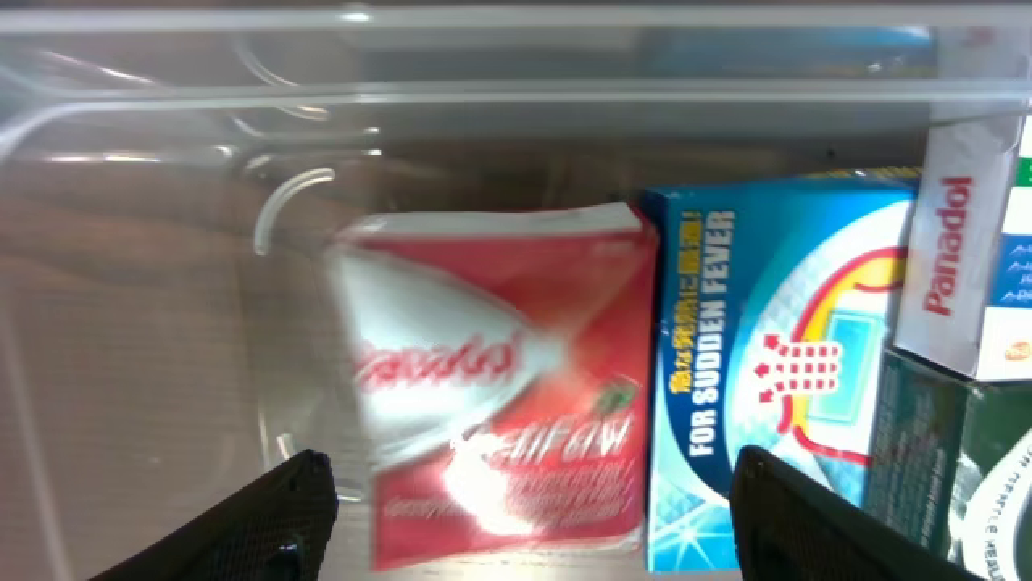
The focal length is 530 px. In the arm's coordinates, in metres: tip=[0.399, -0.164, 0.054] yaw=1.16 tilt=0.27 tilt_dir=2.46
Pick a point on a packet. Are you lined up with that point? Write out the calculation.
Packet: at (495, 300)
Where the gripper would land: (507, 416)
Gap right in the image ≈ -0.003 m
Gap up in the image ≈ 0.027 m
Image right, in the arm's axes = (cos(yaw), sin(yaw)) = (cos(1.16), sin(1.16)) = (0.399, 0.917)
Image up, in the arm's axes = (-sin(yaw), cos(yaw)) = (-0.917, 0.399)
Move = gap right × image right + gap up × image up = -0.003 × (0.399, 0.917) + 0.027 × (-0.917, 0.399) = (-0.026, 0.008) m
Goal = tip + move = (0.399, -0.164) + (-0.026, 0.008) = (0.373, -0.156) m
Length of the move = √((-0.026)² + 0.008²) = 0.027 m
Lined up (within 0.02 m)? 0.027 ≥ 0.02, so no
